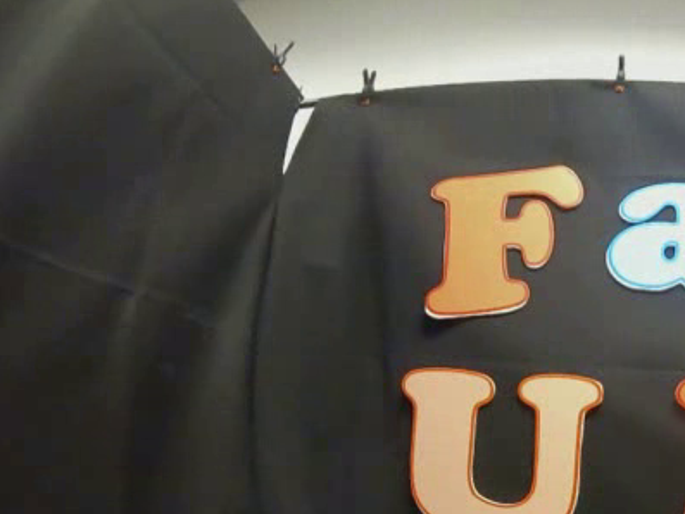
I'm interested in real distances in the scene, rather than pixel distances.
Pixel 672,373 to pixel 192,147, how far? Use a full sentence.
The distance separating pixel 672,373 and pixel 192,147 is roughly 88 centimeters.
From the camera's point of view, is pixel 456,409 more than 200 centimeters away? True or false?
False
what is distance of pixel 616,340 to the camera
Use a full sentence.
The distance from the camera to pixel 616,340 is 74 centimeters.
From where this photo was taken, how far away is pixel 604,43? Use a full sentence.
The camera's distance to pixel 604,43 comes out to 195 centimeters.
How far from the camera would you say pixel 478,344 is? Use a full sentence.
Pixel 478,344 lies at roughly 85 centimeters from the camera.
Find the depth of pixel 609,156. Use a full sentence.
The camera sees pixel 609,156 at a depth of 91 centimeters.
